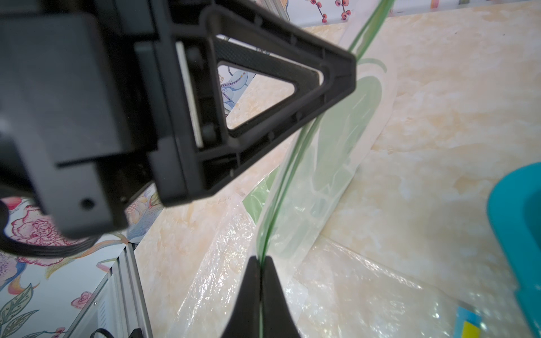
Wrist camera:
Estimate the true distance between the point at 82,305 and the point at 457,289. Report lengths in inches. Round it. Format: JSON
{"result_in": 31}

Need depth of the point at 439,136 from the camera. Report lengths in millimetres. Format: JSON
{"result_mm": 234}

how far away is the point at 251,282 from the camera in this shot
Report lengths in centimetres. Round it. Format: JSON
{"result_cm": 8}

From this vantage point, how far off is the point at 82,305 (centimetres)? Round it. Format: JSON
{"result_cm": 50}

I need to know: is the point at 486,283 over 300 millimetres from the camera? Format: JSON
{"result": false}

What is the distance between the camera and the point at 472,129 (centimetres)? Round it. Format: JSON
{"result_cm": 22}

